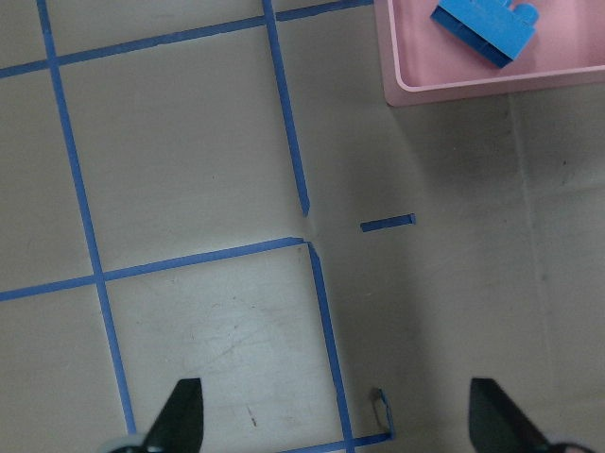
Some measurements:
Operator: I want to know the distance between the gripper fingertips and the blue block. (in millimetres) Tell me briefly.
Robot: 412 mm from the fingertips.
